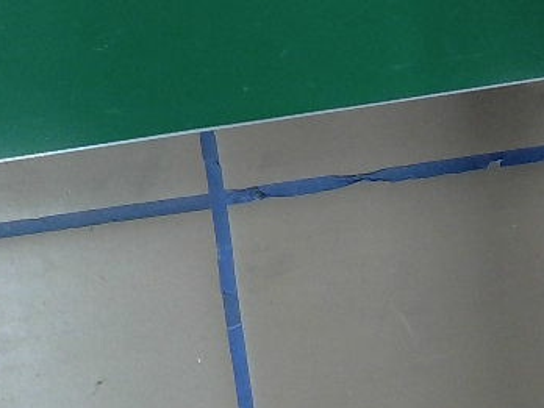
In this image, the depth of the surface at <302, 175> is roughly 0.470 m.
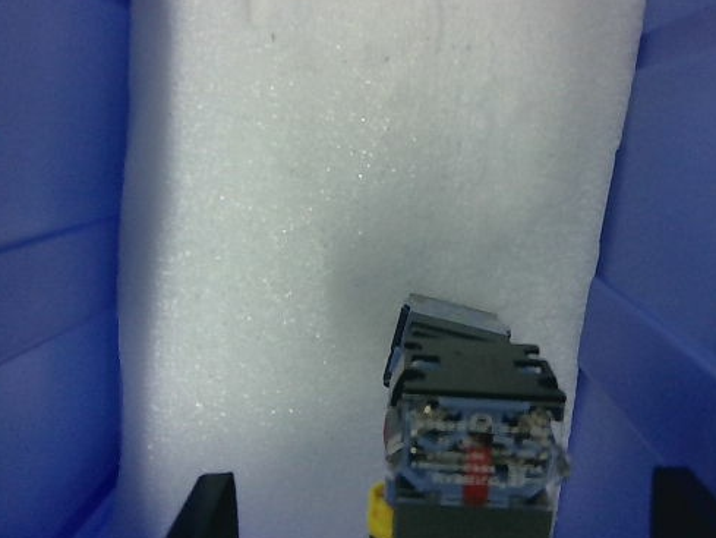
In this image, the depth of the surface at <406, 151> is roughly 0.231 m.
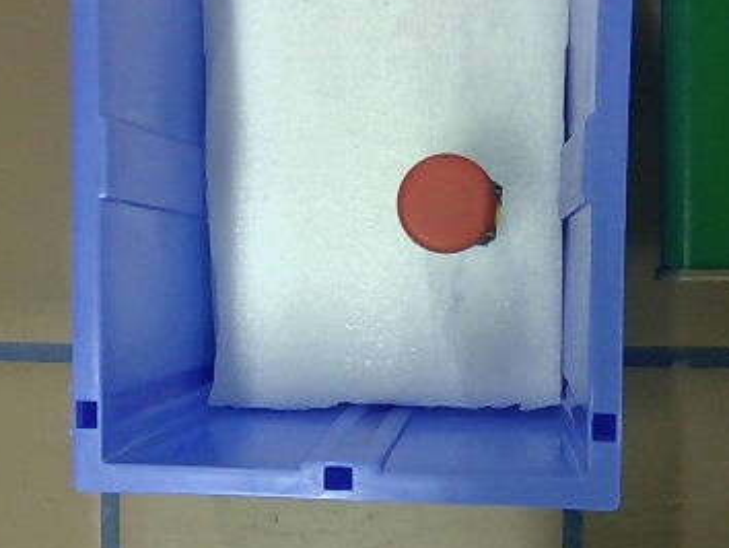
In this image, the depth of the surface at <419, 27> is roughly 0.445 m.
